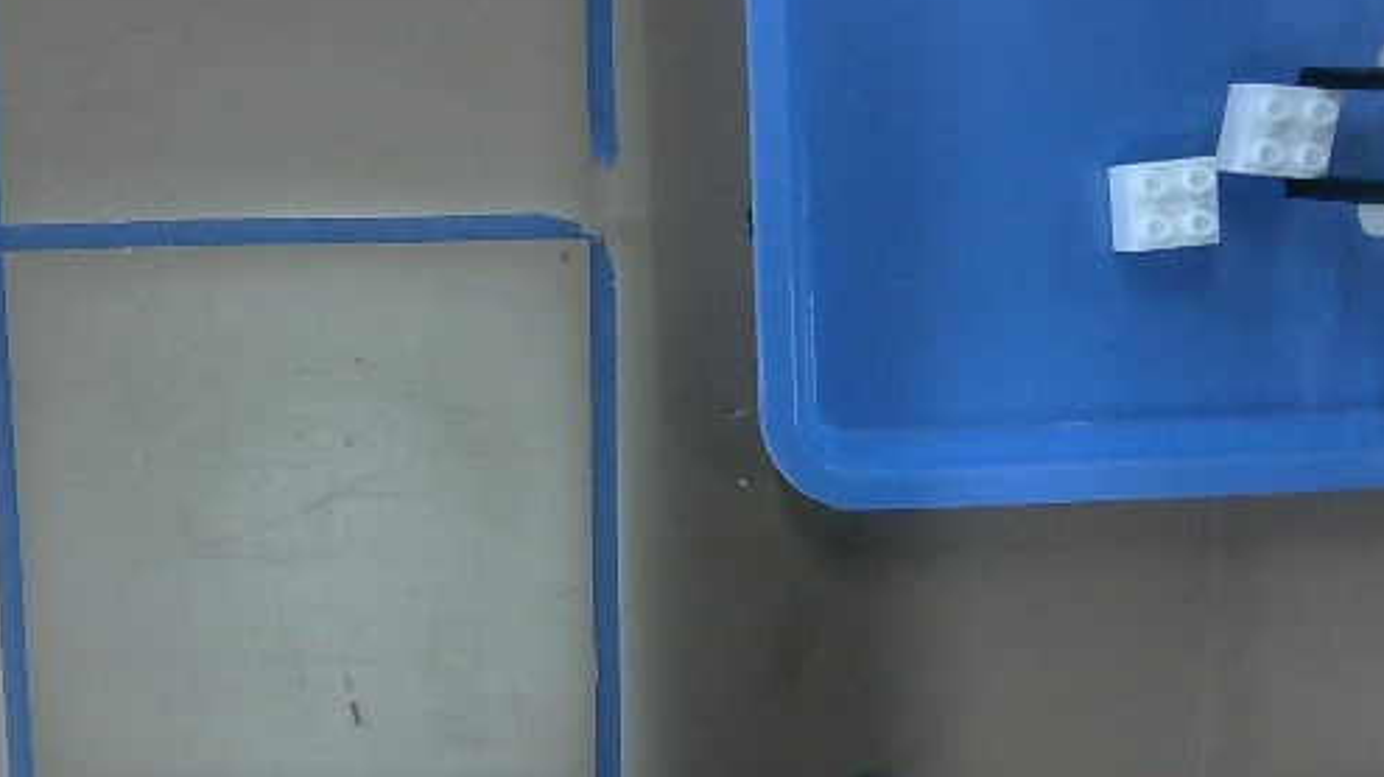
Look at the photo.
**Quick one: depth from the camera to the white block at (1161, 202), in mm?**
473 mm

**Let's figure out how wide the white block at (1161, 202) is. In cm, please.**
3.8 cm

